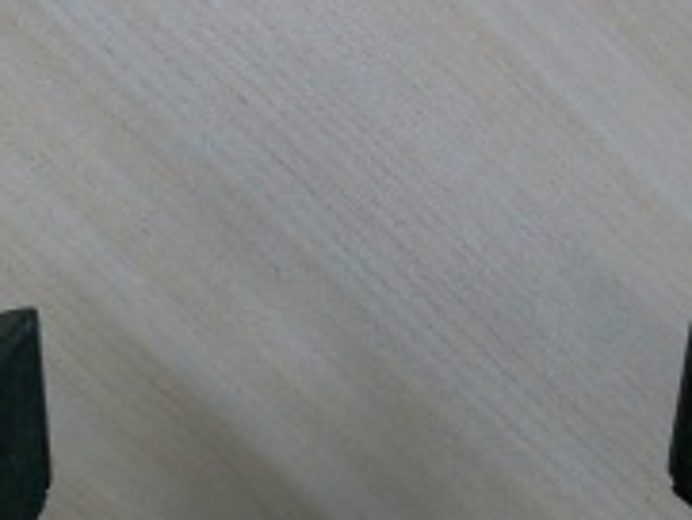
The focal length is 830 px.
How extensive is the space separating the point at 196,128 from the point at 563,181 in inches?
2.54

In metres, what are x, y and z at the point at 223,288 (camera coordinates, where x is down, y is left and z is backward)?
(0.005, 0.020, -0.133)

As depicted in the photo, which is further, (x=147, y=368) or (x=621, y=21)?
(x=621, y=21)

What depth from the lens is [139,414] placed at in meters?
0.13

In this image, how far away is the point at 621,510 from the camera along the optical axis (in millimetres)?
143

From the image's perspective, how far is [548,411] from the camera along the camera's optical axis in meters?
0.14

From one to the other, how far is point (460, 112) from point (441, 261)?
0.087ft

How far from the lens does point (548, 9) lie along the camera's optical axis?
0.506ft

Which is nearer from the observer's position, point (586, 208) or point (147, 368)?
point (147, 368)

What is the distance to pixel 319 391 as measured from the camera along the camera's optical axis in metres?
0.13

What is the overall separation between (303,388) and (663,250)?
6.9 centimetres

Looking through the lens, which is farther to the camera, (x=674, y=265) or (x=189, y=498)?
(x=674, y=265)

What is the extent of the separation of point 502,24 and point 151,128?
2.56 inches

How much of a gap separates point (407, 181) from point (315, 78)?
23mm

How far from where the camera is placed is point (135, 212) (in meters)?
0.13

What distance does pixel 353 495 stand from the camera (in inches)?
5.24

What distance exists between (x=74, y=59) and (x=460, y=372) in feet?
0.27

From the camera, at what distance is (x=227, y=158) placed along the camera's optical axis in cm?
13.7

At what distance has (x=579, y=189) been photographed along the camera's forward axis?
0.15 meters

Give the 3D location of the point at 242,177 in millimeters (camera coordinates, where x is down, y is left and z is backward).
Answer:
(-13, 17, -137)

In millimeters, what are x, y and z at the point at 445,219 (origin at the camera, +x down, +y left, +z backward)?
(-7, -17, -144)
